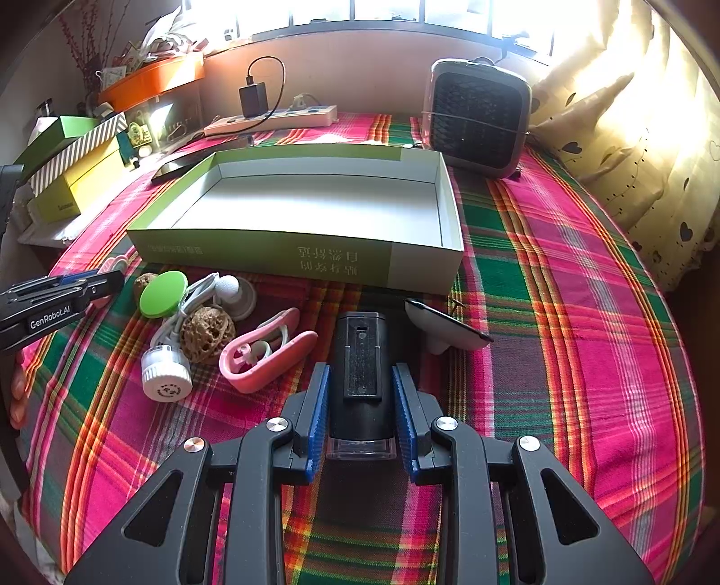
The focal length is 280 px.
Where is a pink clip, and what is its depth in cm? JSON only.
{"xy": [261, 354], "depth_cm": 12.4}
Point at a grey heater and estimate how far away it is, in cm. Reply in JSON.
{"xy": [476, 112], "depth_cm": 21.8}
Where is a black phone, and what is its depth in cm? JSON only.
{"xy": [176, 167], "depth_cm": 29.6}
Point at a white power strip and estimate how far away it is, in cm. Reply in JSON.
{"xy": [316, 116], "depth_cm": 38.2}
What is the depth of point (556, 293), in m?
0.162
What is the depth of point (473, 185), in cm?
25.5
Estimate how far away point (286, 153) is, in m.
0.242
